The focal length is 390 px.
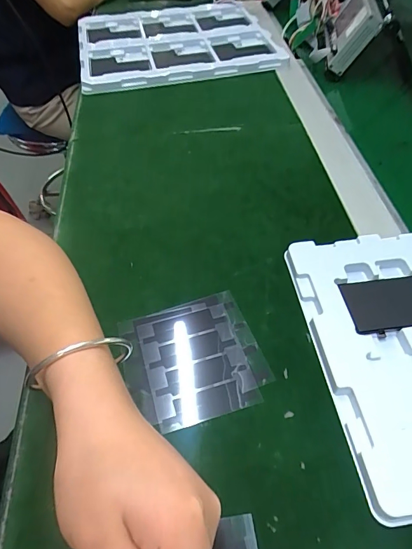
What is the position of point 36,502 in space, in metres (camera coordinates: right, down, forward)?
(-0.104, 0.141, 0.240)

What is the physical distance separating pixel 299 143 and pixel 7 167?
1.010 metres

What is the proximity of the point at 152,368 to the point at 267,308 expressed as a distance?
109mm

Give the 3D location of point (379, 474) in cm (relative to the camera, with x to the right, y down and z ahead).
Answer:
(10.7, 12.3, 23.9)

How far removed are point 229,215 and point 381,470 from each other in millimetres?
261

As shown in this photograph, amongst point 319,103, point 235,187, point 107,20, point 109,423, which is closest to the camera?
point 109,423

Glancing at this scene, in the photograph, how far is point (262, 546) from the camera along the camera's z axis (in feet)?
0.744

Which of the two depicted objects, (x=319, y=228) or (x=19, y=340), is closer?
(x=19, y=340)

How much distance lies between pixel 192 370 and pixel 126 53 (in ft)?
1.917

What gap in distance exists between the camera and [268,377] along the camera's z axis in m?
0.292

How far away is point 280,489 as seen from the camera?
0.245 m

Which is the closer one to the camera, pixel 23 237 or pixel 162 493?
pixel 162 493

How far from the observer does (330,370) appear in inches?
11.21

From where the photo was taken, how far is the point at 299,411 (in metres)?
0.276

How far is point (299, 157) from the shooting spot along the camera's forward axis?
457 mm

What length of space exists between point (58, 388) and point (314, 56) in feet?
2.007

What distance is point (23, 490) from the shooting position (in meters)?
0.245

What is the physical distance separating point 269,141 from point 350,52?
0.202m

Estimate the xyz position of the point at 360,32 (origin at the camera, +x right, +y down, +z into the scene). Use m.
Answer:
(0.209, -0.327, 0.527)

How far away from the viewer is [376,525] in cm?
23.1

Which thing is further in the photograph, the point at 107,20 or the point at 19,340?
the point at 107,20

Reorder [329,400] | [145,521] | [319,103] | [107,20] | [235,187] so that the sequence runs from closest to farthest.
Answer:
[145,521]
[329,400]
[235,187]
[319,103]
[107,20]

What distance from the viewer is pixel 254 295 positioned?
34.1 centimetres
